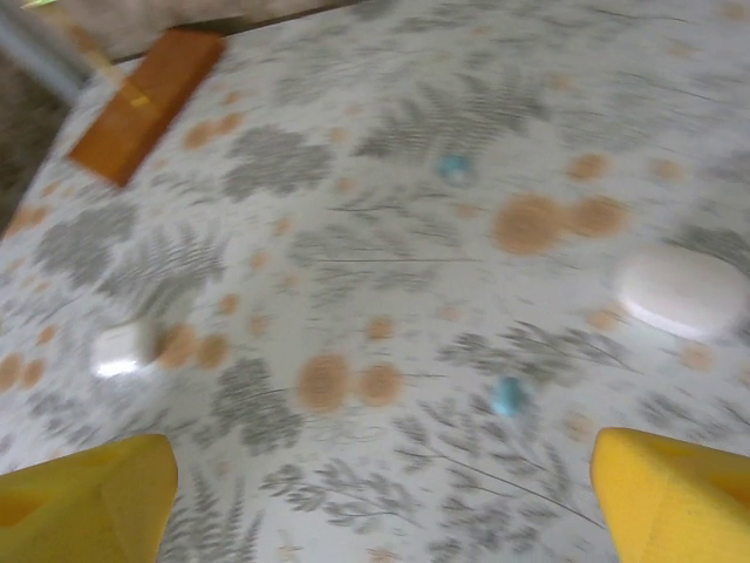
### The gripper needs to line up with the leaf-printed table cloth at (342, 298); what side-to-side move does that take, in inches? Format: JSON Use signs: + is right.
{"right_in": -1.0}

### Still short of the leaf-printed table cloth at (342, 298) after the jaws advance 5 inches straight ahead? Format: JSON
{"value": true}

